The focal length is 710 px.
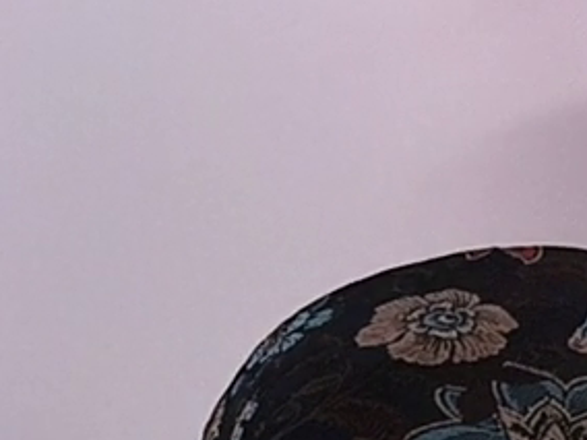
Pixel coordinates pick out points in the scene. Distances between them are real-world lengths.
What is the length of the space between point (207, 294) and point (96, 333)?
0.105 m

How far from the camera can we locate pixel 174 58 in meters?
0.363

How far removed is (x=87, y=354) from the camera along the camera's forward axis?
0.504 meters

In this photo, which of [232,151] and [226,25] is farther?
[232,151]

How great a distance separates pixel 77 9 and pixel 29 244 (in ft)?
0.586

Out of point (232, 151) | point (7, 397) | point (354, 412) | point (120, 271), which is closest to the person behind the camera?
point (354, 412)

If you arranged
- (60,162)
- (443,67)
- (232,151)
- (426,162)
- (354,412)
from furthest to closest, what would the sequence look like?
1. (60,162)
2. (232,151)
3. (426,162)
4. (443,67)
5. (354,412)

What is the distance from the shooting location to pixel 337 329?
0.117 meters

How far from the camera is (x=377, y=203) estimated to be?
38.1 centimetres

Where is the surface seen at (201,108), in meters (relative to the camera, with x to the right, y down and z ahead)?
(-0.050, -0.060, 0.375)

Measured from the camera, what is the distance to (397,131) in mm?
356

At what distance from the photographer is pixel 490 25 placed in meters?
0.316

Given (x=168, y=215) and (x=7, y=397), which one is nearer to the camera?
(x=168, y=215)

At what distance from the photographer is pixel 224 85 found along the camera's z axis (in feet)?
1.196

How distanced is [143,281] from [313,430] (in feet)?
1.197

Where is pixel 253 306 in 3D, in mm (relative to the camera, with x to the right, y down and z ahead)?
(-25, 54, 439)

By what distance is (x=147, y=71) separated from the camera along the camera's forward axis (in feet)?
1.215

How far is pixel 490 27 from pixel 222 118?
0.489 feet

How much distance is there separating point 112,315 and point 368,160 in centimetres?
22.0

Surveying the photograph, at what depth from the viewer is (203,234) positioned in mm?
420

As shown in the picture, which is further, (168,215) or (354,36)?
(168,215)

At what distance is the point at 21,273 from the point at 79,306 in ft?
0.160

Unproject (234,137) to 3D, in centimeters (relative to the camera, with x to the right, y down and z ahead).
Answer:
(-3.2, -4.5, 37.9)
